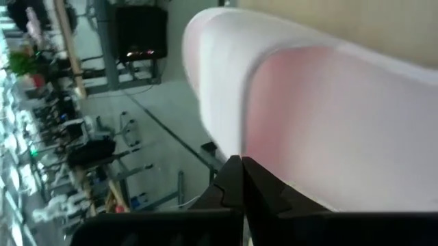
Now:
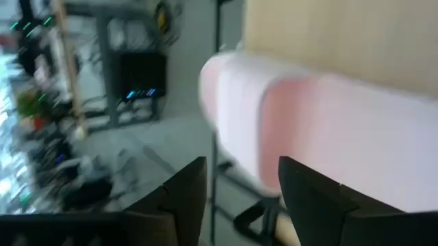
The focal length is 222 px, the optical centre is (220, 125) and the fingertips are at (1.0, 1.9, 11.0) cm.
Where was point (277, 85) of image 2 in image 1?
[275, 55]
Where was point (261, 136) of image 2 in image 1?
[246, 118]
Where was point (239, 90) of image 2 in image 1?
[222, 60]
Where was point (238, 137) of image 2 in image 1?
[219, 118]
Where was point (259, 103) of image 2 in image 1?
[244, 79]
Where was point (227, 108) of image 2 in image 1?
[209, 81]
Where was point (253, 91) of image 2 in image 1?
[239, 63]
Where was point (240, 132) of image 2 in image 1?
[221, 113]
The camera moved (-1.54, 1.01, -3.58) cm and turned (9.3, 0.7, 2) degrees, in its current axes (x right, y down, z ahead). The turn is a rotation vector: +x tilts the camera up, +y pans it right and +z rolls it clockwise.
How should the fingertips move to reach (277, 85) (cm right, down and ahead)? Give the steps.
Match in image 1: (275, 55)
Lens distortion: small
Without the rotation = (275, 55) rotated by (-9.3, -0.7, -2) degrees = (268, 91)
Shift in x = 268 - 277 = -9 px, too small to triangulate
Estimated depth ≈ 14.6 cm
Right of the camera = (x - centre x) * depth / focal length = (277 - 220) * 14.6 / 222 = 3.7 cm
Down from the camera = (y - centre y) * depth / focal length = (85 - 125) * 14.6 / 222 = -2.6 cm
Offset = (right, down, depth) - fingertips = (3.7, -2.6, 14.6) - (1.0, 1.9, 11.0) = (2.7, -4.5, 3.6) cm
If I closed now, would that point be between the fingertips? no
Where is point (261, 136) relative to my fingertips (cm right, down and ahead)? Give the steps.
Match in image 1: (246, 118)
Lens distortion: small
Without the rotation = (246, 118) rotated by (-9.3, -0.7, -2) degrees = (244, 153)
Shift in x = 244 - 261 = -17 px
Pixels from centre = 244 - 220 = 24 px
Depth = (focal length * move right - pixels from centre * move ahead) / shift = (222 * (-1.54) - 24 * (-3.58)) / (-17) = (-341.88 - (-85.92)) / (-17) = -255.96 / (-17) = 15.1 cm
Right of the camera = (x - centre x) * depth / focal length = (261 - 220) * 15.1 / 222 = 2.8 cm
Down from the camera = (y - centre y) * depth / focal length = (136 - 125) * 15.1 / 222 = 0.7 cm
Offset = (right, down, depth) - fingertips = (2.8, 0.7, 15.1) - (1.0, 1.9, 11.0) = (1.8, -1.2, 4.1) cm
If I closed now, would that point be between the fingertips? no
